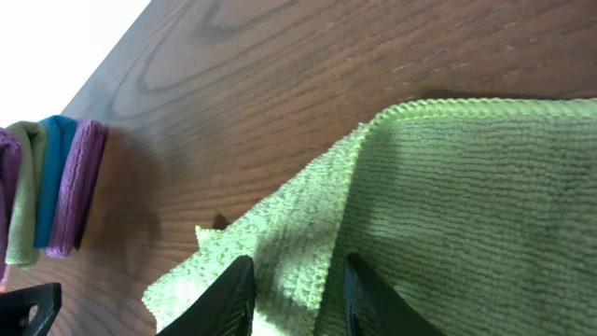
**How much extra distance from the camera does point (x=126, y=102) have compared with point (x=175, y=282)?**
18.5cm.

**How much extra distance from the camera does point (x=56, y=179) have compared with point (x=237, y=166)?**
15.5cm.

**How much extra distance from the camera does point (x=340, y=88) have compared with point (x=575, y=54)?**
4.7cm.

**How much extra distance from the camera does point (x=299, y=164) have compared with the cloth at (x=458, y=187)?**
4.4cm.

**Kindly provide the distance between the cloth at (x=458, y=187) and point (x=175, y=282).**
10.9cm.

